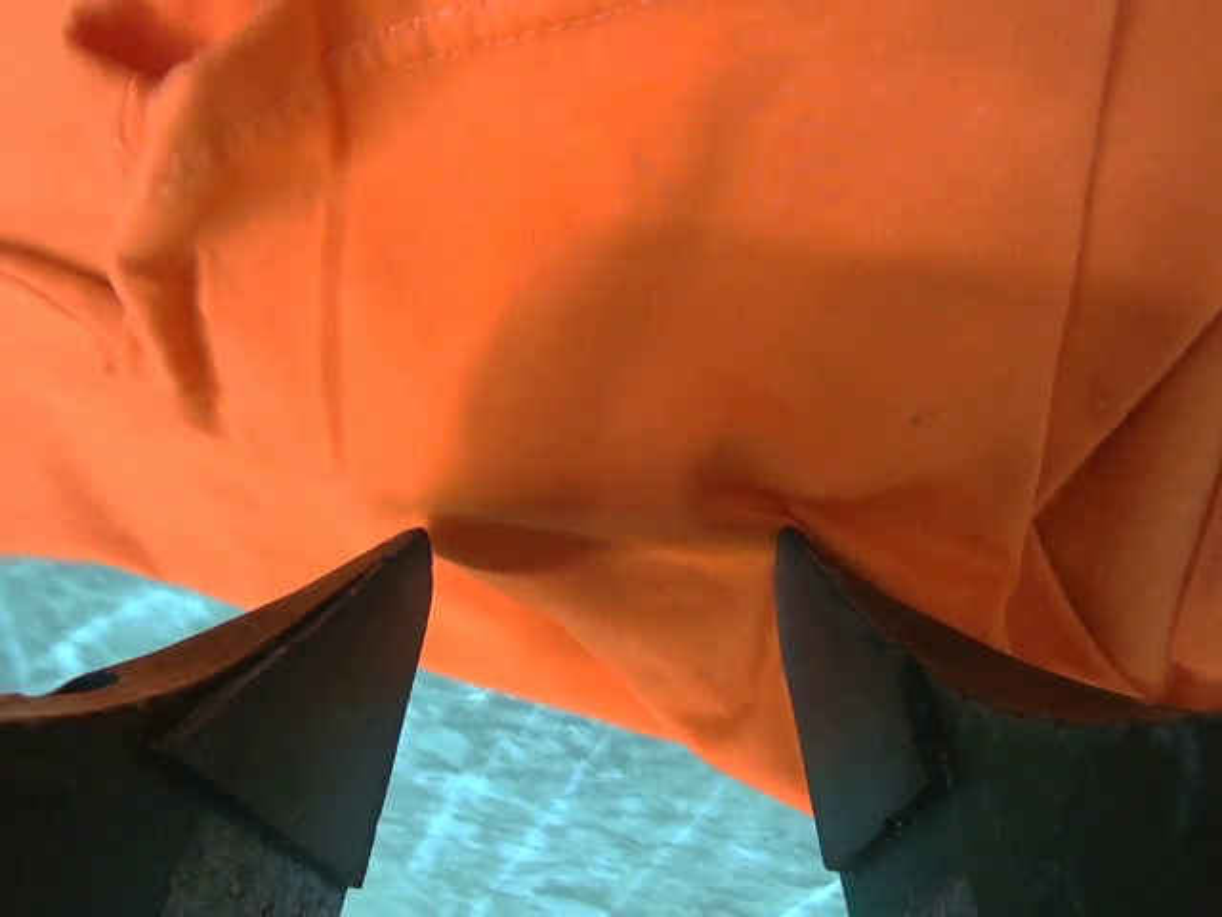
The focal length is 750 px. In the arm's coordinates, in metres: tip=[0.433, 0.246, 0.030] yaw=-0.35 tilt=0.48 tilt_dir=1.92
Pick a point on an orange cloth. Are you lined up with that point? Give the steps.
Orange cloth: pixel (608, 291)
Going straight down, the gripper lands at: (600, 546)
Error right in the picture ≈ 0.002 m
Error up in the picture ≈ 0.052 m
Picture right, in the arm's axes = (cos(yaw), sin(yaw)) = (cos(-0.35), sin(-0.35)) = (0.939, -0.343)
Picture up, in the arm's axes = (-sin(yaw), cos(yaw)) = (0.343, 0.939)
Move = error right × picture right + error up × picture up = 0.002 × (0.939, -0.343) + 0.052 × (0.343, 0.939) = (0.020, 0.048) m
New position = tip + move = (0.433, 0.246) + (0.020, 0.048) = (0.453, 0.294) m
Distance to move = √(0.020² + 0.048²) = 0.052 m
Lined up (within 0.02 m)? 0.052 ≥ 0.02, so no
